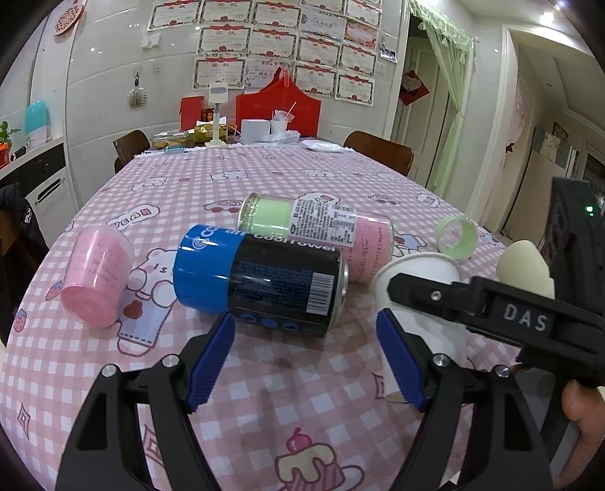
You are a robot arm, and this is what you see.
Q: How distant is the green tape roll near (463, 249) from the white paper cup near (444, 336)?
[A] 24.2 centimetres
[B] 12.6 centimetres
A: A
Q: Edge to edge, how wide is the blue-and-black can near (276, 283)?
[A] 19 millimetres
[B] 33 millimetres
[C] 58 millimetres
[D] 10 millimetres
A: C
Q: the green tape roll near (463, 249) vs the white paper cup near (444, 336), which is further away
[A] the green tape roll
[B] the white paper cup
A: A
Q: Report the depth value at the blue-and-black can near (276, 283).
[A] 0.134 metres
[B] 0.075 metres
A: A
